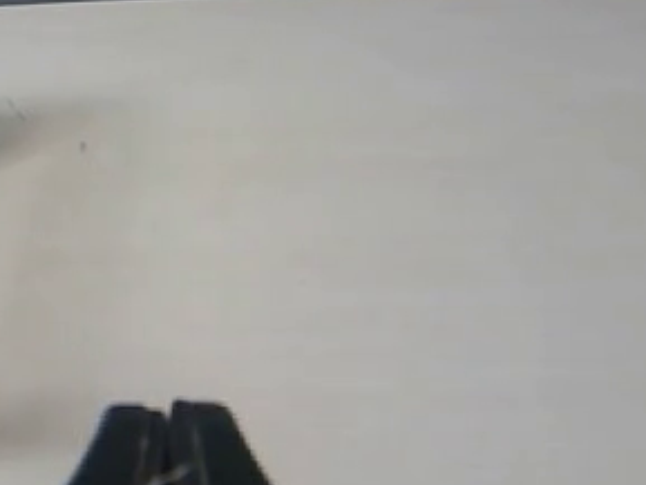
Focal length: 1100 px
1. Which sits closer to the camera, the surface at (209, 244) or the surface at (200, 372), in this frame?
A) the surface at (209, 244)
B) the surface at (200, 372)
B)
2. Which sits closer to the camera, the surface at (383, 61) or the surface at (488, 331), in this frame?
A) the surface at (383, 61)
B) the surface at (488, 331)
B)
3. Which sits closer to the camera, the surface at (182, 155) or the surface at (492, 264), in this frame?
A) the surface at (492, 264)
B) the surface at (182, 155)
A)
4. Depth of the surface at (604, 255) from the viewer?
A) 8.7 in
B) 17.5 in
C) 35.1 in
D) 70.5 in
B)
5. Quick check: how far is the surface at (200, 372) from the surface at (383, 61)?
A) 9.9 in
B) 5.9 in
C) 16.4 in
A)
